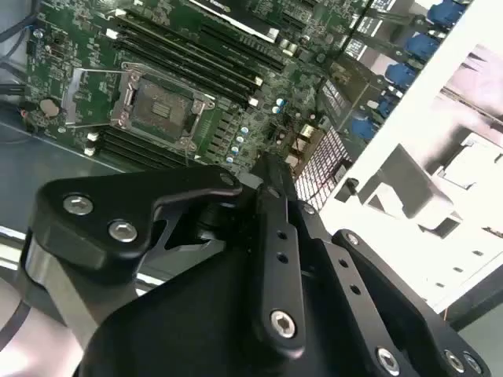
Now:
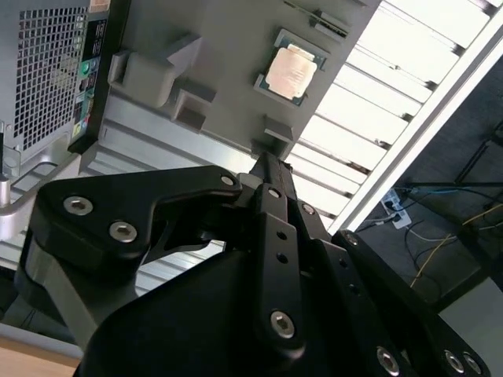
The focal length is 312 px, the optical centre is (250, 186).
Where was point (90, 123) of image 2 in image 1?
hidden
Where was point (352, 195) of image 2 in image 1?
[484, 254]
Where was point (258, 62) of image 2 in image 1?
[436, 154]
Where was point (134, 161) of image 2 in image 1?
hidden
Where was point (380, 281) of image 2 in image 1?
on the gripper
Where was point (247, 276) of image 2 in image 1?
on the gripper
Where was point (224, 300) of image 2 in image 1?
on the gripper
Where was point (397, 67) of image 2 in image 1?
out of view
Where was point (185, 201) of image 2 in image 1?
on the gripper
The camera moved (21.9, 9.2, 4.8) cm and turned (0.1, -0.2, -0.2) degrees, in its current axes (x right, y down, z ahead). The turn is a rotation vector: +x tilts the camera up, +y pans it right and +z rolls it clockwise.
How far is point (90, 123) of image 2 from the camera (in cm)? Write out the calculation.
Match in image 1: hidden, so can't triangulate
Depth by eye: about 35.5 cm
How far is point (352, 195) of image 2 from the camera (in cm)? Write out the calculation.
Match in image 1: (484, 254)
Lens distortion: small
Without the rotation = (484, 254) rotated by (-0.1, 0.2, 0.2) degrees = (486, 256)
Disparity in x = 486 - 352 = 134 px
Pixels from centre = 486 - 250 = 236 px
Depth = (focal length * move right - pixels from centre * move ahead) / disparity = (312 * 21.9 - 236 * 4.8) / 134 = (6832.8 - 1132.8) / 134 = 5700 / 134 = 42.5 cm
